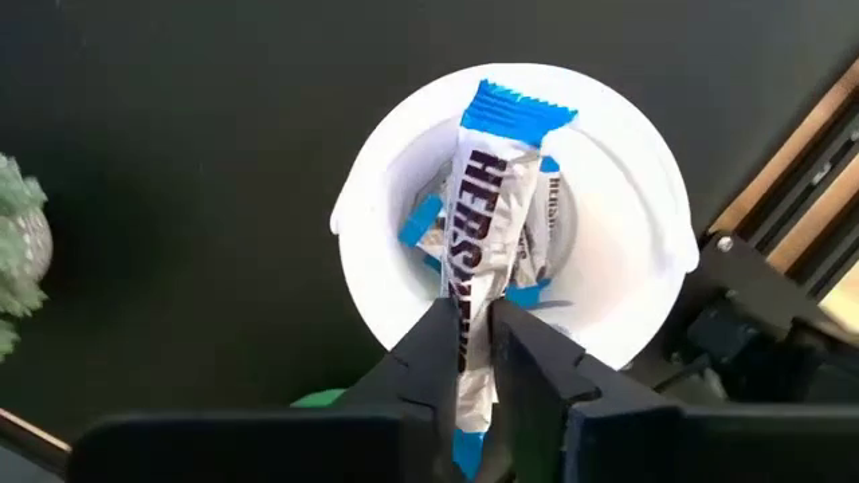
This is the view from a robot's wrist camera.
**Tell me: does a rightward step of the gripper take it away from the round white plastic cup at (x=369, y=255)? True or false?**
true

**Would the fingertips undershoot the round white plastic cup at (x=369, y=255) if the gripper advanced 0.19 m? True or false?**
false

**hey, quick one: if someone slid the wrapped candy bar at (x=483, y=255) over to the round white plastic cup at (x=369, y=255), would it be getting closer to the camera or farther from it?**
farther

